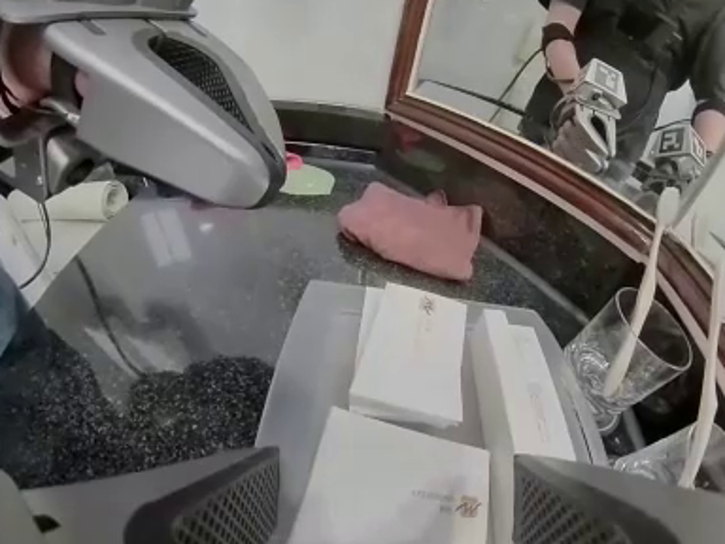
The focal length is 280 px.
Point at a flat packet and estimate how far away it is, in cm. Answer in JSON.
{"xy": [414, 350], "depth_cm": 14.6}
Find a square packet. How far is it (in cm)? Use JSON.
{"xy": [399, 492], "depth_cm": 11.6}
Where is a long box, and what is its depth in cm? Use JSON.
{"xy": [520, 378], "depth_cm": 15.4}
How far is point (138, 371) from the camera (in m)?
0.17
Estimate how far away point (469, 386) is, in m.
0.17
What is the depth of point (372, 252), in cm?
30.2
